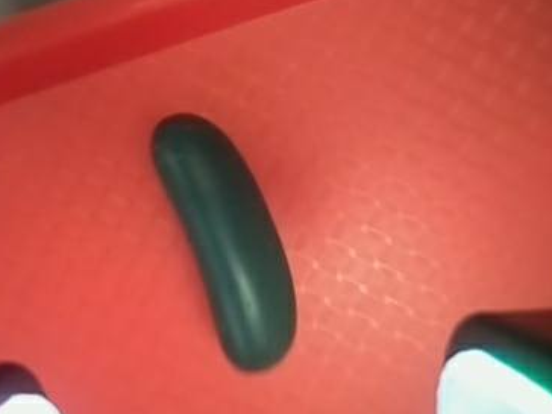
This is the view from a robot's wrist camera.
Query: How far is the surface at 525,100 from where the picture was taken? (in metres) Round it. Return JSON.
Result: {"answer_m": 0.17}
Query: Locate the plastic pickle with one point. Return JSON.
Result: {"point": [223, 238]}
